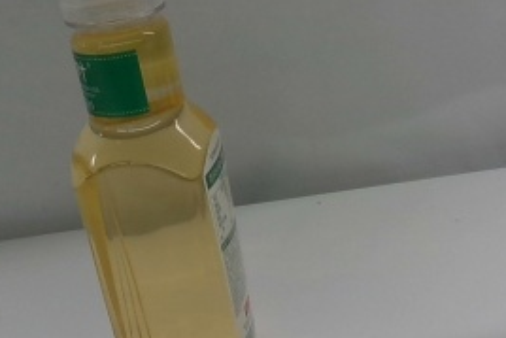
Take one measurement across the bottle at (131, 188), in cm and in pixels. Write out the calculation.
Actual size ≈ 6.1 cm
Opposite edges: (77, 198), (224, 171)
Size in the image = √((224 − 77)² + (198 − 171)²) = 149 px
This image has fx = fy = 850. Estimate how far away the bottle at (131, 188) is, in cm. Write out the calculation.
Depth = focal length × actual size ÷ size in the image = 850 × 6.1 ÷ 149 = 34.8 cm
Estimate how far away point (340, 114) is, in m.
0.59
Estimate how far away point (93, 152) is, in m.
0.34
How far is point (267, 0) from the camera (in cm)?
54.7
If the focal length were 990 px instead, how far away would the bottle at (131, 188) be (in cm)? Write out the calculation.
Depth = focal length × actual size ÷ size in the image = 990 × 6.1 ÷ 149 = 40.5 cm
